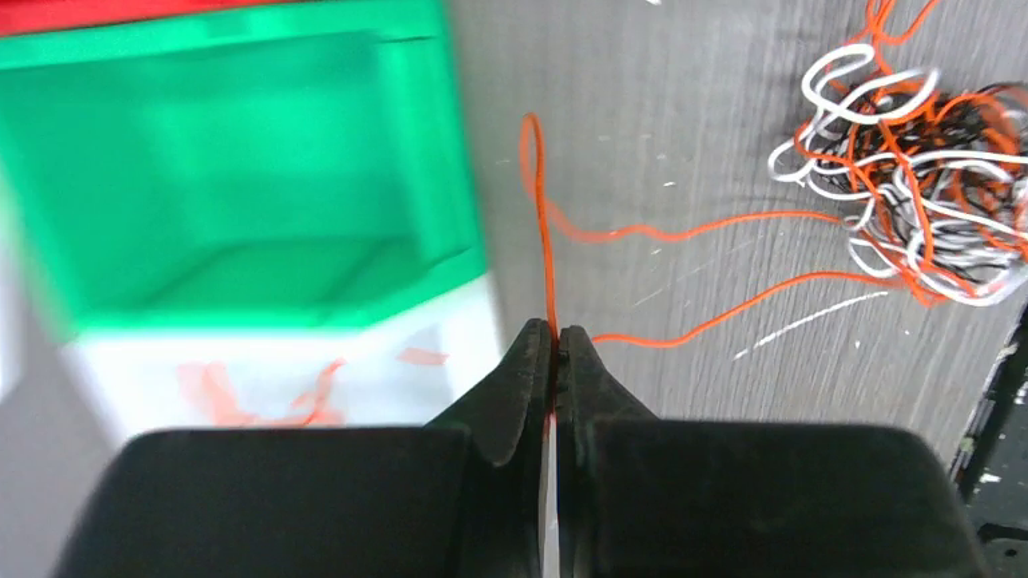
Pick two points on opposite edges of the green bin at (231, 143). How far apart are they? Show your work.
True size: about 12.0 cm
Edge pixels: (215, 12), (254, 327)
Size in pixels = sqrt((254 - 215)^2 + (327 - 12)^2) = 317 px
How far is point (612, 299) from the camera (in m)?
0.299
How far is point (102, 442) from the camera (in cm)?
40.3
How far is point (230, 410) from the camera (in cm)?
33.0
